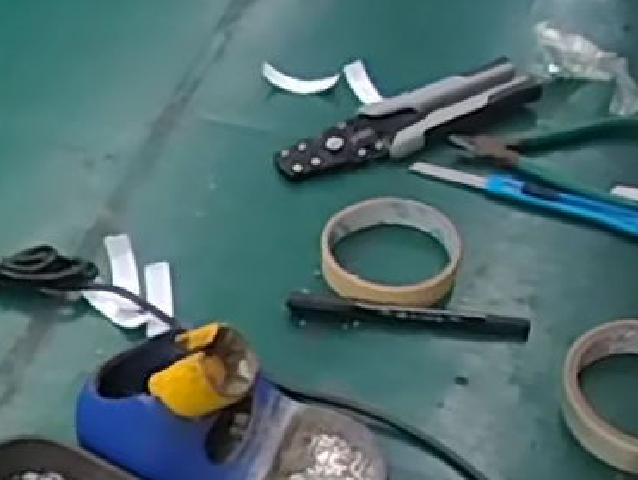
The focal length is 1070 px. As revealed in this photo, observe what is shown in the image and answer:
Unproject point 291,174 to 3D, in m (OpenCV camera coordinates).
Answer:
(-0.018, -0.043, 0.704)

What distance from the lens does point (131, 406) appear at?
501 millimetres

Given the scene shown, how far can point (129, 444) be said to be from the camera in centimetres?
50.7

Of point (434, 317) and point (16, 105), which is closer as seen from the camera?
point (434, 317)

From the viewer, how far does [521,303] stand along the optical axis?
24.91 inches

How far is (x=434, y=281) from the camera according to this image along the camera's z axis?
629 mm

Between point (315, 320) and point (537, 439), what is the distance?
0.458 feet

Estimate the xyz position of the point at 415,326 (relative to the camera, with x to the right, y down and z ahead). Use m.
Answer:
(0.055, 0.049, 0.615)

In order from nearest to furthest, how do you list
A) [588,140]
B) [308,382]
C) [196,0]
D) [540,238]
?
[308,382] < [540,238] < [588,140] < [196,0]

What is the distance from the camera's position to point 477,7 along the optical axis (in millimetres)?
860

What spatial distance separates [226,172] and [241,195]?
0.079 ft

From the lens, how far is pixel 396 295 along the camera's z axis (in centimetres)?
61.9

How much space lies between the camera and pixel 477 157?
72.9cm

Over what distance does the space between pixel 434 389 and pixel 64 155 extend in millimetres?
292

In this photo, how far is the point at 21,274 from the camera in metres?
0.624

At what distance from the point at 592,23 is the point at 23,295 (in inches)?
19.95

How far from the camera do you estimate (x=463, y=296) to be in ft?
2.066

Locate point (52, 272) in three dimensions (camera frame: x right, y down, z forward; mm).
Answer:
(-157, 19, 630)

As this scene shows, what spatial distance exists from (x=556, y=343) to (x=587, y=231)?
0.097 metres

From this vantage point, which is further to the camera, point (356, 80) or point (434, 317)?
point (356, 80)

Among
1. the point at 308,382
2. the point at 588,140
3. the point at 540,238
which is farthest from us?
the point at 588,140

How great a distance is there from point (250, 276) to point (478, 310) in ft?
0.446
